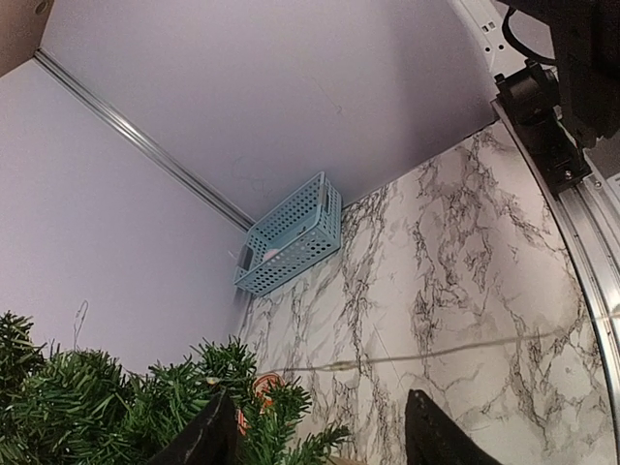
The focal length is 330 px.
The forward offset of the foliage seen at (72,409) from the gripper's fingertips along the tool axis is 1 in.
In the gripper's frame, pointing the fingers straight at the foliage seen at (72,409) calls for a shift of 6 in left and 3 in down.
